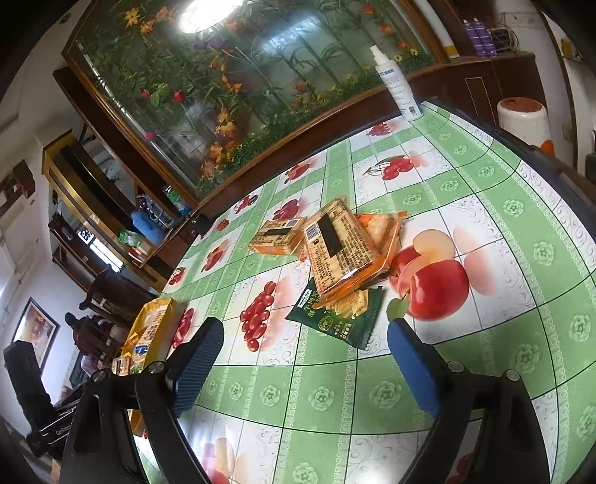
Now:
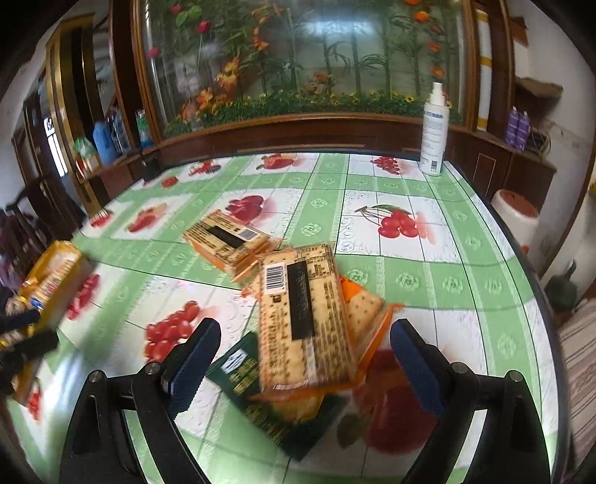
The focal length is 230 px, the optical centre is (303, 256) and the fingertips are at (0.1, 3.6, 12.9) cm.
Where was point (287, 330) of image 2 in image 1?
[326, 255]
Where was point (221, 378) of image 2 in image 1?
[298, 314]
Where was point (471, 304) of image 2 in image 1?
[469, 191]
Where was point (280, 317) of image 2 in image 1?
[320, 250]
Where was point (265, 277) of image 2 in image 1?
[306, 235]
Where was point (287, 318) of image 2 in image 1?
[325, 248]
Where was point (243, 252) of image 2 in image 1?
[292, 234]
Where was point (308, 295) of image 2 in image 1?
[334, 230]
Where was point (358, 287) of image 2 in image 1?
[371, 215]
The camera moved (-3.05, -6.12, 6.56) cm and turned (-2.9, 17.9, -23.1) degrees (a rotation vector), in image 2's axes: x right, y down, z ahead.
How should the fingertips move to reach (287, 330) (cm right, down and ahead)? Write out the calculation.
Same point in image 1: (326, 255)
Lens distortion: small
Corrected for the turn = (326, 255) rotated by (2.9, -17.9, 23.1) degrees = (256, 238)
Disparity in y = 238 - 330 = -92 px
Pixels from centre = 238 - 256 = -18 px
Depth = (focal length * move down - pixels from centre * move ahead) / disparity = (230 * (-6.12) - (-18) * 6.56) / (-92) = (-1407.6 - (-118.08)) / (-92) = -1289.52 / (-92) = 14.0 cm
Right of the camera ~ -1.1 cm
Down from the camera ~ 4.7 cm
From the fingertips = (right, down, depth) - fingertips = (-1.1, 4.7, 14.0) - (0.1, 3.6, 12.9) = (-1.2, 1.1, 1.1) cm
Would closing now pinch that exact spot? maybe
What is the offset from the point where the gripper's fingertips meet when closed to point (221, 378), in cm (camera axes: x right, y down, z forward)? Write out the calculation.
Same point in image 1: (298, 314)
Lens distortion: too large to triangulate
Depth ~ 13.7 cm
Right of the camera ~ -5.8 cm
Down from the camera ~ 8.6 cm
From the fingertips = (right, down, depth) - fingertips = (-5.8, 8.6, 13.7) - (0.1, 3.6, 12.9) = (-5.9, 5.0, 0.8) cm
Would closing now pinch that exact spot? no
